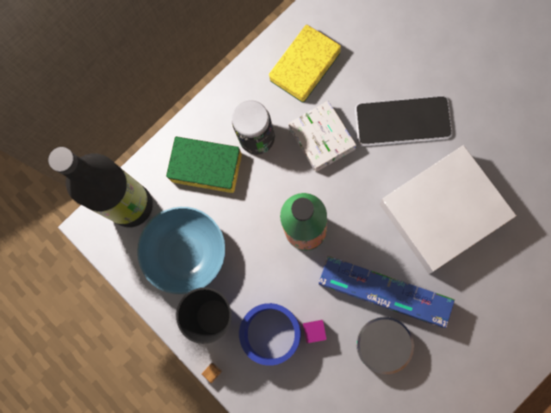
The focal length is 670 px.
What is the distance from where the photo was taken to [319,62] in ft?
3.601

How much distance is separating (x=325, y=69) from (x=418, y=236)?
1.039 ft

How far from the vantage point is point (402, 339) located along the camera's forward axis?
1003mm

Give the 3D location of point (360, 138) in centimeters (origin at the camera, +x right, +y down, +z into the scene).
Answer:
(13.8, -11.0, 109.1)

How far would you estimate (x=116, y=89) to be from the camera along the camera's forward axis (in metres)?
1.491

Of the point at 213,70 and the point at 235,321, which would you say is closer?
the point at 235,321

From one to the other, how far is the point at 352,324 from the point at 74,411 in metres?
0.929

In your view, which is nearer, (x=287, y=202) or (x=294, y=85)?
(x=287, y=202)

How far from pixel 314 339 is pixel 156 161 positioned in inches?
15.46

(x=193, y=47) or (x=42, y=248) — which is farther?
(x=42, y=248)

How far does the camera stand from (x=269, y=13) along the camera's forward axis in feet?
5.946

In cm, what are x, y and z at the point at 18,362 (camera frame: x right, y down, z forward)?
(-65.0, 39.5, 168.9)

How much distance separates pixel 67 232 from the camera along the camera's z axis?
3.623 ft

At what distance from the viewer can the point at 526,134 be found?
1082 millimetres

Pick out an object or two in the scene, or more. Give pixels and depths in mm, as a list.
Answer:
- jar (253, 127): 1000 mm
- box (386, 292): 1014 mm

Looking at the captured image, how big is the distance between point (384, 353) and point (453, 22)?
1.840ft

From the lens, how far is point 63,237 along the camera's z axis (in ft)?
5.712

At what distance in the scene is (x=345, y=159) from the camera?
109.5 centimetres
